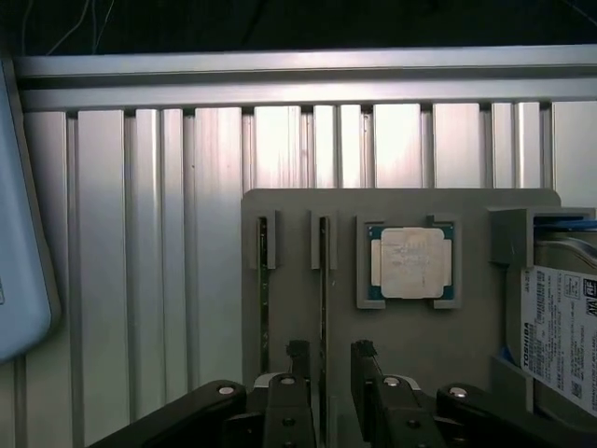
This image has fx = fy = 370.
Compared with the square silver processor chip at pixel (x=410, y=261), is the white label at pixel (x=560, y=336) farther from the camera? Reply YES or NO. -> NO
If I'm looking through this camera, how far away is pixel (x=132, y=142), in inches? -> 9.8 in
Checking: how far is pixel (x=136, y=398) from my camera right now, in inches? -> 9.7 in
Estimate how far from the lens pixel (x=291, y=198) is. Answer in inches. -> 9.3 in
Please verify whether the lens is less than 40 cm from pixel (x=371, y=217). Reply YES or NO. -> YES
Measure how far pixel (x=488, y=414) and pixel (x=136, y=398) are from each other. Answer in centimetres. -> 23.0 cm
